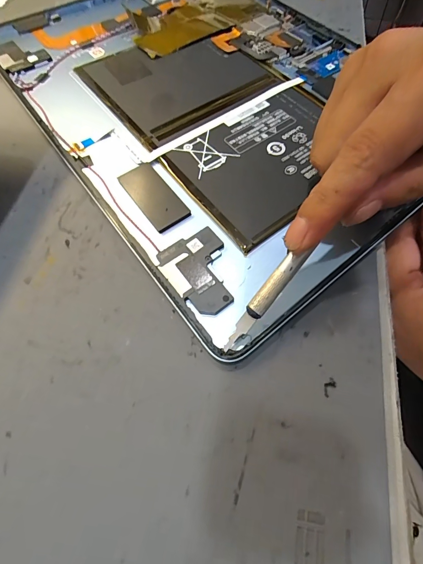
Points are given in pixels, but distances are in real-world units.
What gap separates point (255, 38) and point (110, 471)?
28.8 centimetres

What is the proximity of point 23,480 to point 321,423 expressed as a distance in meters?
0.10

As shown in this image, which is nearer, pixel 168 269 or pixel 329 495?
pixel 329 495

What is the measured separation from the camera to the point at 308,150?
180mm

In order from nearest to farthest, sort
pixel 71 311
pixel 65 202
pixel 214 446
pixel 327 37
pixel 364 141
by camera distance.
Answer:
1. pixel 364 141
2. pixel 214 446
3. pixel 71 311
4. pixel 65 202
5. pixel 327 37

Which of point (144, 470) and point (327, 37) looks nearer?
point (144, 470)

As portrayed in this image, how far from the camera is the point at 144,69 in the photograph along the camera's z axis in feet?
0.73

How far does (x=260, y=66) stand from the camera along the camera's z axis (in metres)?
0.22

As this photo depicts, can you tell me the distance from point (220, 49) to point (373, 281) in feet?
0.68

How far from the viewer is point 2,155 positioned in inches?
7.90

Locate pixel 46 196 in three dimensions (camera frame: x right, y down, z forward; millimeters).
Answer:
(-87, -48, 185)

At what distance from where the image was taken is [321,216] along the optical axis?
0.385 feet

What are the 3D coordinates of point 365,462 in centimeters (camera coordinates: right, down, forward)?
(5.6, 6.3, 12.0)

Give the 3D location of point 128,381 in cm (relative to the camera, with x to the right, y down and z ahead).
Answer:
(-3.1, 3.7, 13.9)

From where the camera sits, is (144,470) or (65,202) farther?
(65,202)

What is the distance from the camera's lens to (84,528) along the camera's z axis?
0.398 ft

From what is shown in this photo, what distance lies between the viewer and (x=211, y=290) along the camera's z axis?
5.90 inches

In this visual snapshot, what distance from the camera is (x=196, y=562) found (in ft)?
0.38

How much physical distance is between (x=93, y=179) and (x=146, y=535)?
0.16 meters

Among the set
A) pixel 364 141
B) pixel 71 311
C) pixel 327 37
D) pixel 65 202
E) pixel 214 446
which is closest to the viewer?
pixel 364 141

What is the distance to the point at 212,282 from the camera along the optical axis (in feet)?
0.50

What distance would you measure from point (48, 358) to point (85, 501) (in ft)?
0.17

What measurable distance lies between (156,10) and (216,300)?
26.7cm
